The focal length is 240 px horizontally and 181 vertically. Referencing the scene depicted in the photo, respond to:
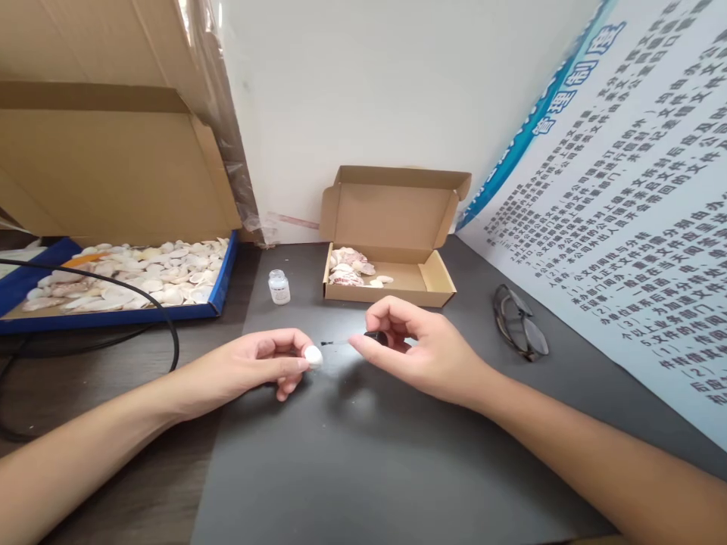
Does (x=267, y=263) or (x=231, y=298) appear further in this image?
(x=267, y=263)

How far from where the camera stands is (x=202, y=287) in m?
0.30

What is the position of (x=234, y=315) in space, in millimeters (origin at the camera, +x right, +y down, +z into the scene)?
(-170, 74, 294)

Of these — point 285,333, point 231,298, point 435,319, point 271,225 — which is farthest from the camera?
point 271,225

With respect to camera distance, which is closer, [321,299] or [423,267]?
[321,299]

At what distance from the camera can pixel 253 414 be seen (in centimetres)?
20.5

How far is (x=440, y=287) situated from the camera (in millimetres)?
381

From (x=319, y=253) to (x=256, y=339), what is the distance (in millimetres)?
256

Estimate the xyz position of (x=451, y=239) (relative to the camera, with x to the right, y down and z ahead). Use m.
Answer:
(0.189, -0.097, 0.551)

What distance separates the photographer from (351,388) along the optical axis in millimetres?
239

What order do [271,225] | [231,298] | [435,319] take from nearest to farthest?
[435,319]
[231,298]
[271,225]

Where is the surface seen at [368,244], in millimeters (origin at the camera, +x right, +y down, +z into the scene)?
(6, -61, 399)

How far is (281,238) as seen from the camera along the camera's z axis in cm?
42.4

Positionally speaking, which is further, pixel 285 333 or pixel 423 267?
pixel 423 267

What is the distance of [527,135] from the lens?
0.38 meters

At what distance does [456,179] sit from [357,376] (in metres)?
0.34

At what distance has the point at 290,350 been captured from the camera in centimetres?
23.6

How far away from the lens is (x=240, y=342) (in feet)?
0.64

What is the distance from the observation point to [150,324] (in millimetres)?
258

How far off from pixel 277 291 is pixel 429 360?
0.642 ft

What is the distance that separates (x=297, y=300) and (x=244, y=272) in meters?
0.11

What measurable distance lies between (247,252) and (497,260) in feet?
1.45

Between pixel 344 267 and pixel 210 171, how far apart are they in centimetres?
25.9
